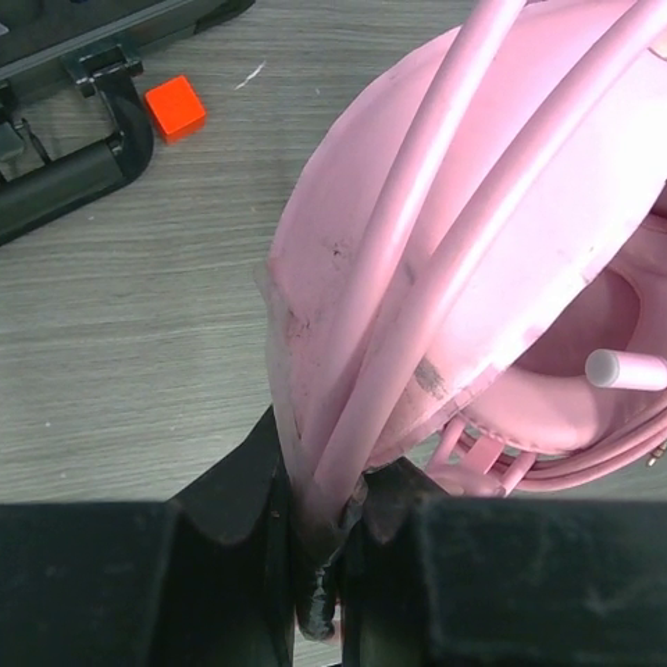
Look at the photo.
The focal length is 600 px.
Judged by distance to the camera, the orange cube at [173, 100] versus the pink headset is farther.
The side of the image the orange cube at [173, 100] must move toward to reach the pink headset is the right.
